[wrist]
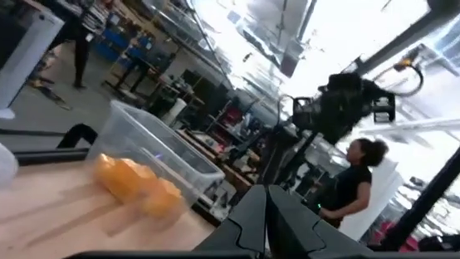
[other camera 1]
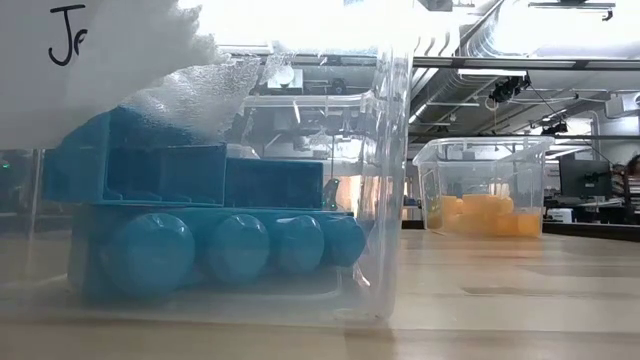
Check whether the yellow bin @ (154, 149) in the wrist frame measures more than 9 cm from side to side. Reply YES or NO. YES.
